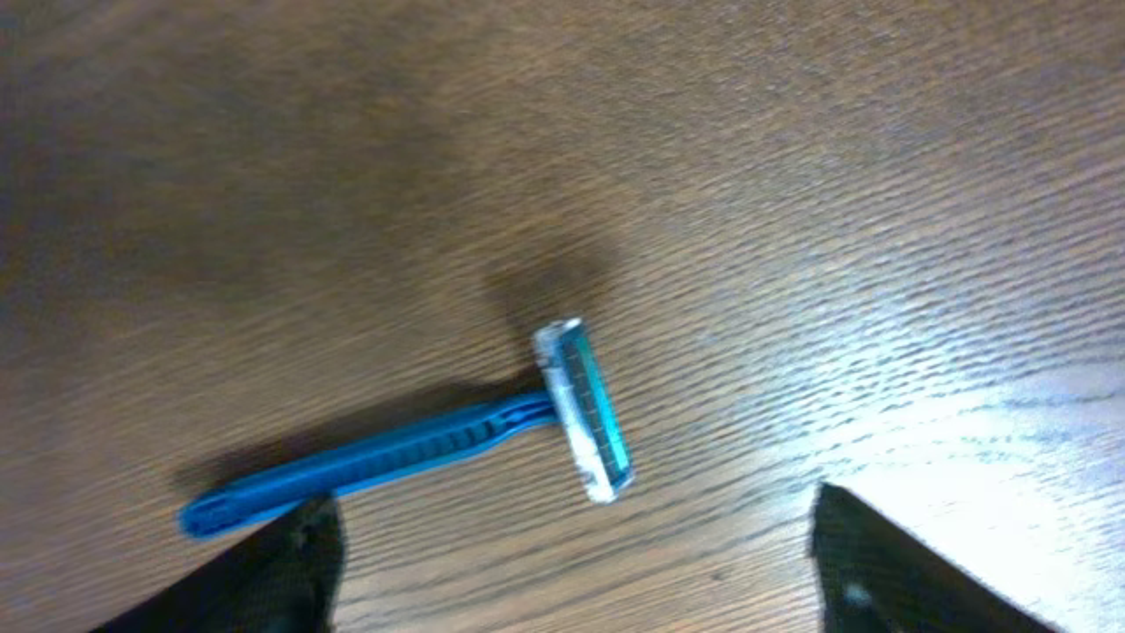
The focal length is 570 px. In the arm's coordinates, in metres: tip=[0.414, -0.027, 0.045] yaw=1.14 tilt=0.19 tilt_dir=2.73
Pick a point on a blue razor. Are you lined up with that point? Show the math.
Blue razor: pixel (454, 436)
Where the gripper would land: (558, 430)
Error right in the picture ≈ -0.026 m
Error up in the picture ≈ -0.006 m
Picture right, in the arm's axes = (cos(yaw), sin(yaw)) = (cos(1.14), sin(1.14)) = (0.418, 0.909)
Picture up, in the arm's axes = (-sin(yaw), cos(yaw)) = (-0.909, 0.418)
Move = error right * picture right + error up * picture up = -0.026 * (0.418, 0.909) + (-0.006) * (-0.909, 0.418) = (-0.005, -0.026) m
Target = tip + move = (0.414, -0.027) + (-0.005, -0.026) = (0.409, -0.053) m
Distance to move = sqrt((-0.005)^2 + (-0.026)^2) = 0.026 m
Lined up (within 0.02 m)? 0.026 >= 0.02, so no
